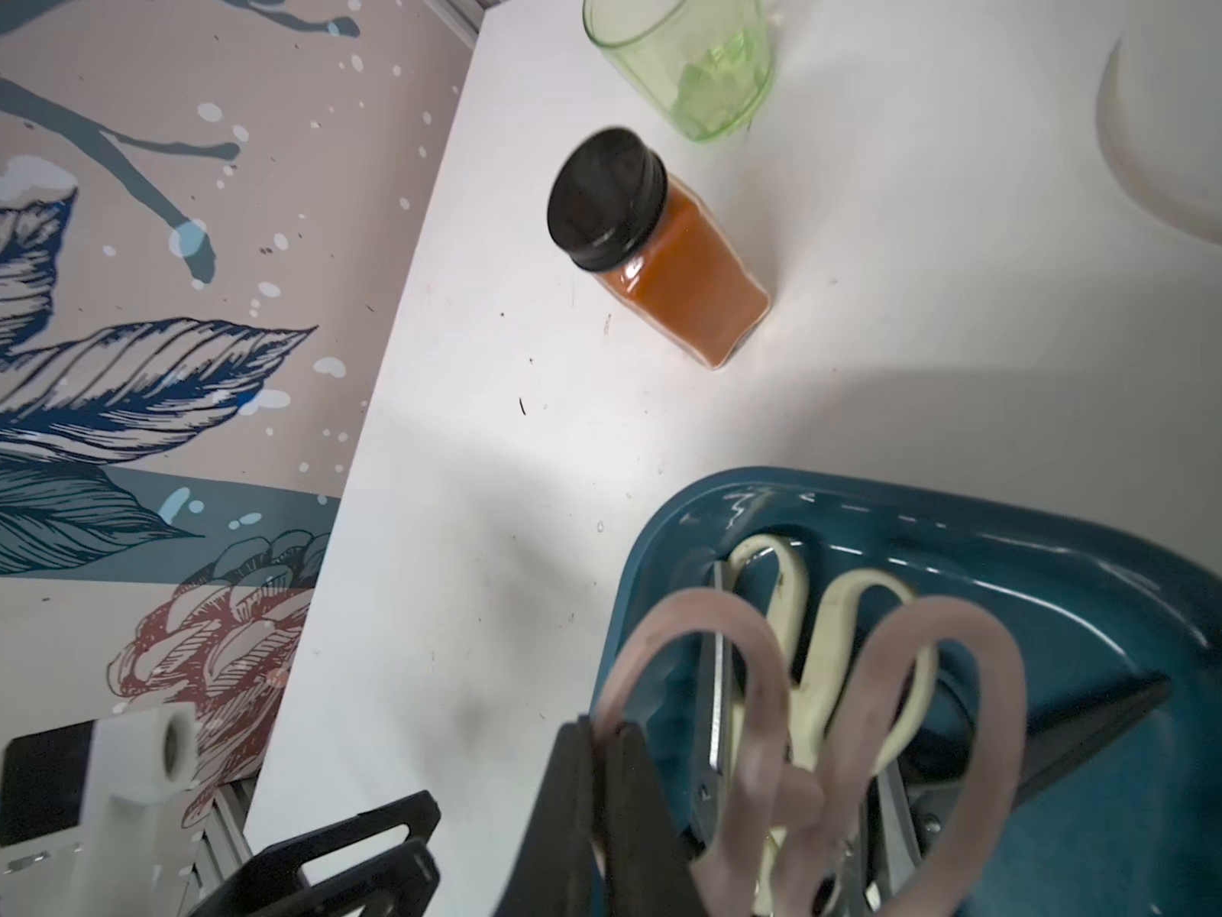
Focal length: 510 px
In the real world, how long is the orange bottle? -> 10.1 cm
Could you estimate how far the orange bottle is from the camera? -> 16.6 cm
